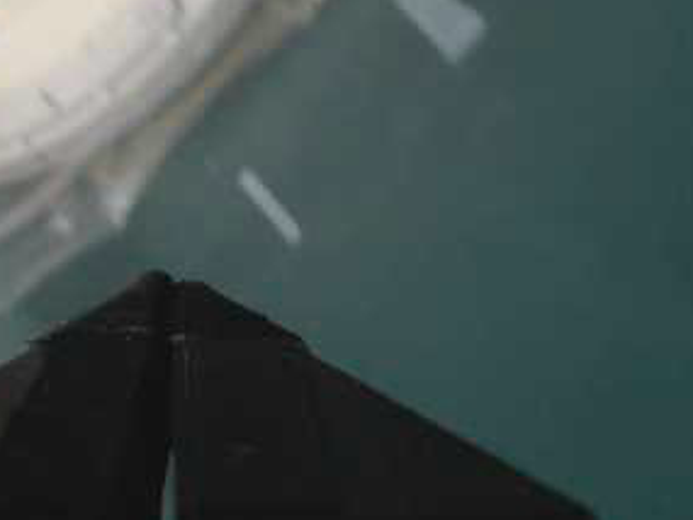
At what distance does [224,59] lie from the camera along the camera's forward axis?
0.955ft

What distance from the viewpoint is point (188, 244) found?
0.942ft

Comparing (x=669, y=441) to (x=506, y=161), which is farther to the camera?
(x=506, y=161)

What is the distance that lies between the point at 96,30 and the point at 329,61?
0.044 m

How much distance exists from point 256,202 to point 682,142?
0.075 meters

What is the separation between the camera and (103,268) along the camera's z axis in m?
0.291

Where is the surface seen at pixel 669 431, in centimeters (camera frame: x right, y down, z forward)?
(2.1, 1.1, 10.4)

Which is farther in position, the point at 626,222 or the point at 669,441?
the point at 626,222

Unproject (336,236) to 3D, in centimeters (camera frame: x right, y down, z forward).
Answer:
(-0.2, -0.4, 27.8)

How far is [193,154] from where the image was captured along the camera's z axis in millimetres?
292

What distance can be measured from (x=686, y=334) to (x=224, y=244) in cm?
8.2

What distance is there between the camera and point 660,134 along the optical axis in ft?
0.849

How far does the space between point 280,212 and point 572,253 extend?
53 mm

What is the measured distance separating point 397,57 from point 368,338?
5.0cm

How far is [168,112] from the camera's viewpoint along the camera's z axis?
0.960 ft

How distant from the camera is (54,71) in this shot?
295 millimetres

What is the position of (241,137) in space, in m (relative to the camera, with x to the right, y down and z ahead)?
(-0.019, -0.022, 0.289)

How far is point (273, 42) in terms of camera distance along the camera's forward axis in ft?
0.951

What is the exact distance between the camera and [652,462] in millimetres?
98

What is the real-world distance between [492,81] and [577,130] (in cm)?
1.8

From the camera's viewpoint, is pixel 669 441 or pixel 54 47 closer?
pixel 669 441
